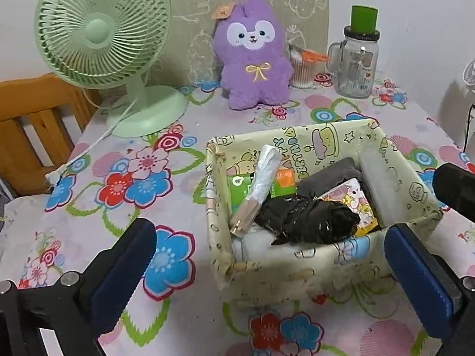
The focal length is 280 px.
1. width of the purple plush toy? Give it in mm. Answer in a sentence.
Measured across, the purple plush toy comes to 126 mm.
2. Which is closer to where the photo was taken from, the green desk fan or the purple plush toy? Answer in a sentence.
Between the green desk fan and the purple plush toy, the one that comes first in depth is the green desk fan.
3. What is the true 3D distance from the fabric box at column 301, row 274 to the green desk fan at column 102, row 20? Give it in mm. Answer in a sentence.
The real-world distance between the fabric box at column 301, row 274 and the green desk fan at column 102, row 20 is approximately 370 mm.
